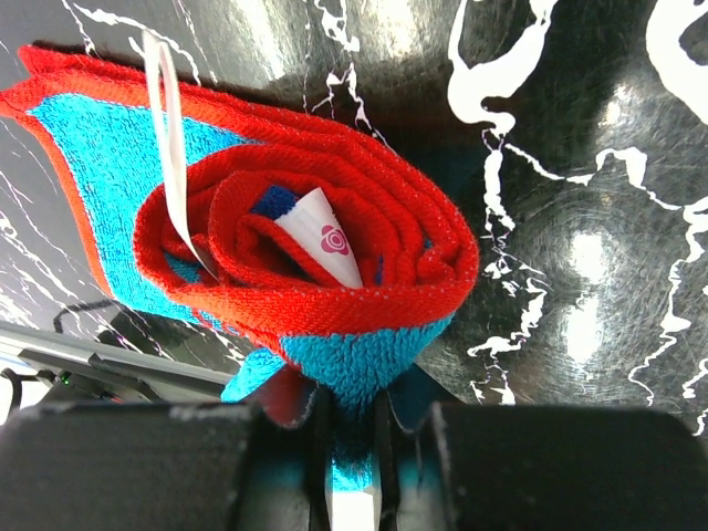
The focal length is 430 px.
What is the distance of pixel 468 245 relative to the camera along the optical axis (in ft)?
0.341

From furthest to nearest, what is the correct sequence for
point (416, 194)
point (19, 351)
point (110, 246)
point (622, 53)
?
point (19, 351), point (110, 246), point (416, 194), point (622, 53)

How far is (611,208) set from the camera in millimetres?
109

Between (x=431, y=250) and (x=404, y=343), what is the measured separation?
0.029 m

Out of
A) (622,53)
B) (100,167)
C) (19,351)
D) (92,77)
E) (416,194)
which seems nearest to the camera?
(622,53)

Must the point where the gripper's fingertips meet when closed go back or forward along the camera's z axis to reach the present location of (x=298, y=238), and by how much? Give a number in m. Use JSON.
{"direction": "back", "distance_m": 0.037}

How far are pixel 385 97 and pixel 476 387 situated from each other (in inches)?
5.33

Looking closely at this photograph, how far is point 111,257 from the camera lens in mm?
192

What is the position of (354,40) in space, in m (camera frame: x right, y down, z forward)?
(-0.001, -0.055, 0.102)

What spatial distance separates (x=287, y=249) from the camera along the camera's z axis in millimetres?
111

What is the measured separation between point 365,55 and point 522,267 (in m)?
0.077

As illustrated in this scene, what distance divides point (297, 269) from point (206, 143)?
5.1 cm

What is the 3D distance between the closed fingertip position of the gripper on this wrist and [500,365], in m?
0.067

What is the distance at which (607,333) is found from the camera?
0.141m

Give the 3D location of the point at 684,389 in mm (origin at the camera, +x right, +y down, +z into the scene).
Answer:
(112, 41, 147)

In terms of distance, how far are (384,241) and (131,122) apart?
0.309 ft

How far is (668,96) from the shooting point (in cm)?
8.7

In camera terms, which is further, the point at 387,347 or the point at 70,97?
the point at 70,97

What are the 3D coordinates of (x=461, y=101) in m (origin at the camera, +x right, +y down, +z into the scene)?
(0.025, -0.040, 0.103)

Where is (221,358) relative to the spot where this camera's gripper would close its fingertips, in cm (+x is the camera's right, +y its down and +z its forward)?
(-8.7, 3.8, 13.0)

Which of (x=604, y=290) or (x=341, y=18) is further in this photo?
(x=604, y=290)

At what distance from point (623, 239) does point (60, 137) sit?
7.31 inches

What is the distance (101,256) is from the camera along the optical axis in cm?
19.4

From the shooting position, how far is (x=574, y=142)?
0.101 m

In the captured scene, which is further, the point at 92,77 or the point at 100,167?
the point at 100,167

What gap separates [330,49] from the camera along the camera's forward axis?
0.106 meters

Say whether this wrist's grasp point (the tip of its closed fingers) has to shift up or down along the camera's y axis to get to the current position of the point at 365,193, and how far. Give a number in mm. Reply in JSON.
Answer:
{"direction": "up", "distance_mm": 40}
